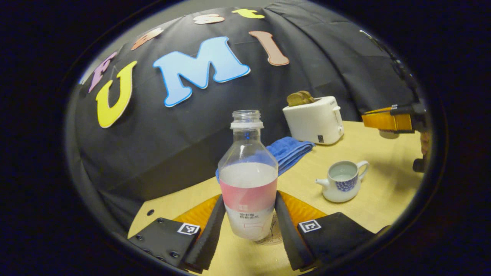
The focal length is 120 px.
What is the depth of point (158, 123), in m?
0.398
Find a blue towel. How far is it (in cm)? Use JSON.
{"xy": [289, 150], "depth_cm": 40.0}
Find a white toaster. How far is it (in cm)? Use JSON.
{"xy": [314, 121], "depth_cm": 35.8}
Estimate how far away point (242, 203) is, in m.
0.099
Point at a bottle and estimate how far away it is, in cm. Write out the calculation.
Pixel: (247, 164)
Edge pixels: (218, 175), (277, 175)
Apparent size = 277 - 218 = 59 px
Real size: about 5.4 cm
Depth = focal length * real size / apparent size = 120 * 5.4 / 59 = 11.0 cm
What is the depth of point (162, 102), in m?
0.385
